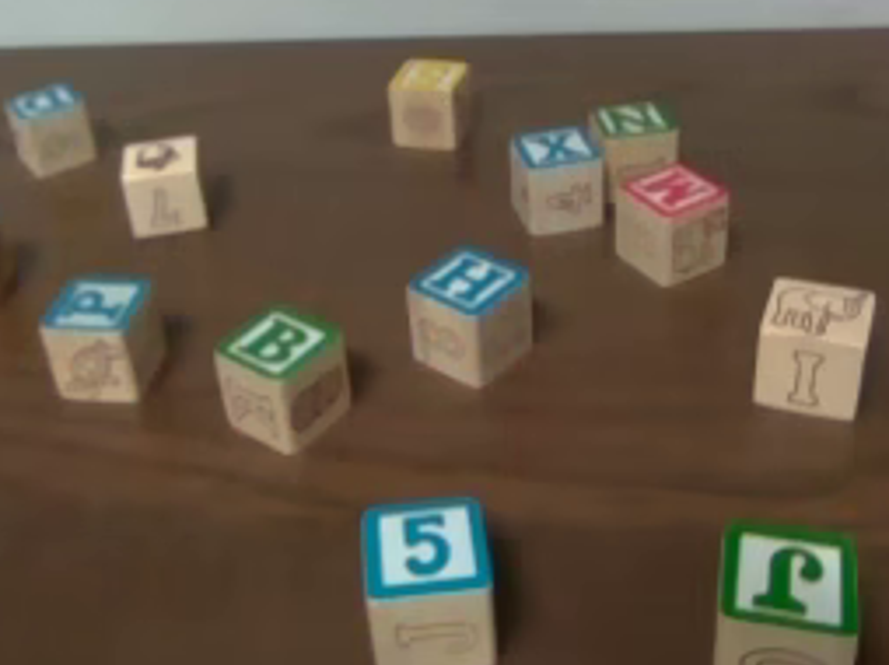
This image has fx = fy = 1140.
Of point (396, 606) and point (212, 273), point (396, 606) is higher.
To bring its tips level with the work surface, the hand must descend 16.7 centimeters.
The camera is 24.6 centimeters above the work surface.
